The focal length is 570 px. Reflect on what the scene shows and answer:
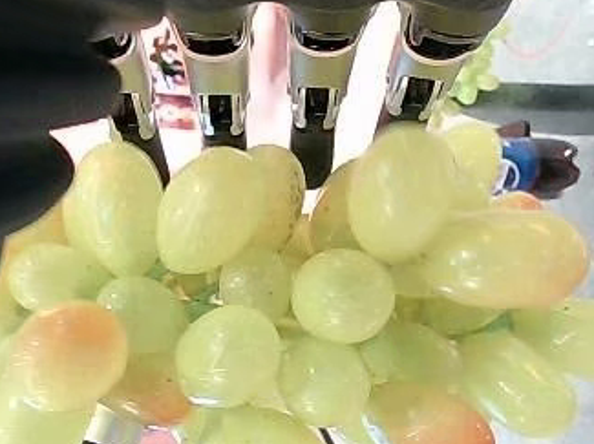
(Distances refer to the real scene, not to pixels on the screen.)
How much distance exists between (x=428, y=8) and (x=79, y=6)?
56 millimetres

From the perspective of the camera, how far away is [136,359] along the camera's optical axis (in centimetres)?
10.1

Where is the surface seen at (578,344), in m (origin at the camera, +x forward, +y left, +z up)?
(0.105, -0.052, -0.023)

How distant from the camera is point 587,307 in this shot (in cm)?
11.0

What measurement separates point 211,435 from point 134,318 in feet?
0.10

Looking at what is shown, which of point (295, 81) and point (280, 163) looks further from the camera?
point (295, 81)

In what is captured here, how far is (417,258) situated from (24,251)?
7.2 centimetres

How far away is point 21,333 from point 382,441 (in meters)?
0.07

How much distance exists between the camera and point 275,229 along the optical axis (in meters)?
0.11

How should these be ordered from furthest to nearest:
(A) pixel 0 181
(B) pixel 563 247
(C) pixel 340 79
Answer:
1. (C) pixel 340 79
2. (B) pixel 563 247
3. (A) pixel 0 181

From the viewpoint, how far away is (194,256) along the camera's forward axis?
0.324 feet

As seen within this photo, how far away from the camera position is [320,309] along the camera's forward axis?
0.325 feet

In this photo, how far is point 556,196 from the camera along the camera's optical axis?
68.3 centimetres

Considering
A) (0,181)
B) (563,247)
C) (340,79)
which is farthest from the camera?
(340,79)

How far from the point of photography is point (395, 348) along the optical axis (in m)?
0.11

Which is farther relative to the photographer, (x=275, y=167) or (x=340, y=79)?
(x=340, y=79)

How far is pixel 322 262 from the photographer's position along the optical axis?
3.88 inches

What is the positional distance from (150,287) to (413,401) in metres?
0.05

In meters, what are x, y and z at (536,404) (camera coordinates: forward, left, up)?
(0.100, -0.043, -0.032)

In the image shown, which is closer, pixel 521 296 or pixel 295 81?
pixel 521 296

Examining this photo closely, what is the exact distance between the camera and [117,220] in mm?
99

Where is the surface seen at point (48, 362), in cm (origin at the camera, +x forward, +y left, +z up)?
(8.9, 4.0, -2.3)
